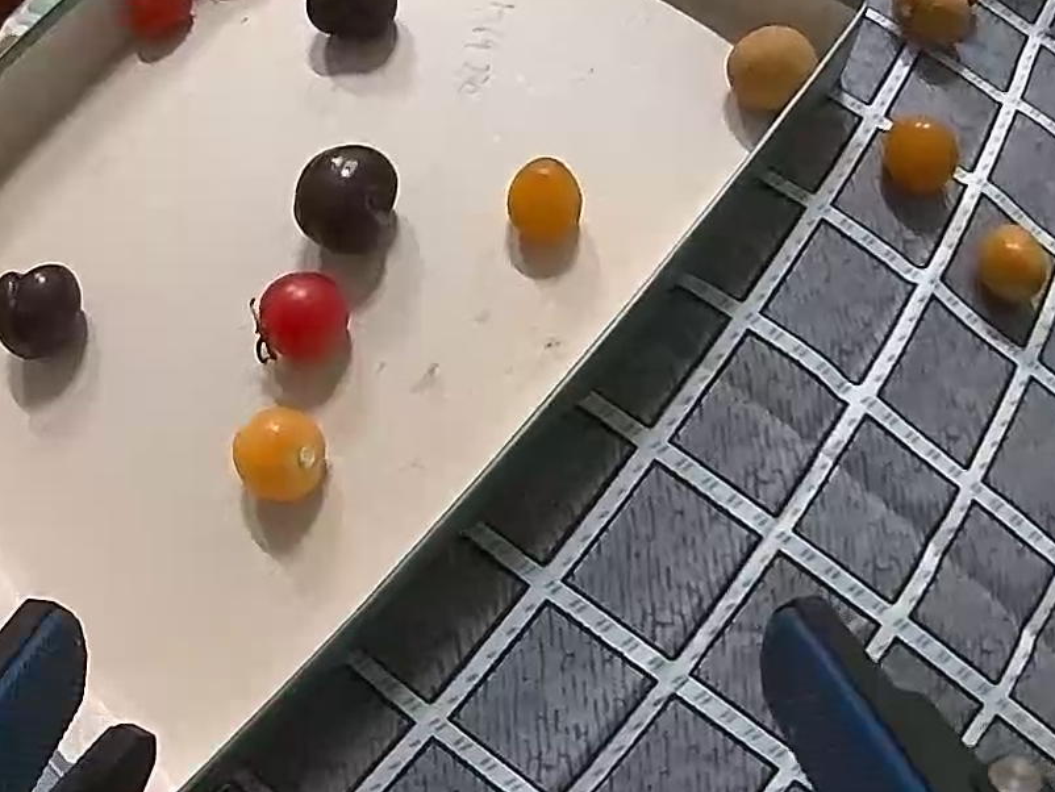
**If a cursor that belongs on the orange fruit at column 918, row 153 sat on the red tomato at column 297, row 313 instead, which way would it be off, left or right?**
left

**At the same range, which of the red tomato at column 297, row 313 or the white tray at column 568, row 4 would return more points to a depth camera?**
the white tray

**Reading the picture like a line of English text, which of the orange fruit at column 918, row 153 or the red tomato at column 297, row 313 would you reach last?**
the orange fruit

**True or false: the white tray at column 568, row 4 is not smaller than the red tomato at column 297, row 313 in real life?**
true

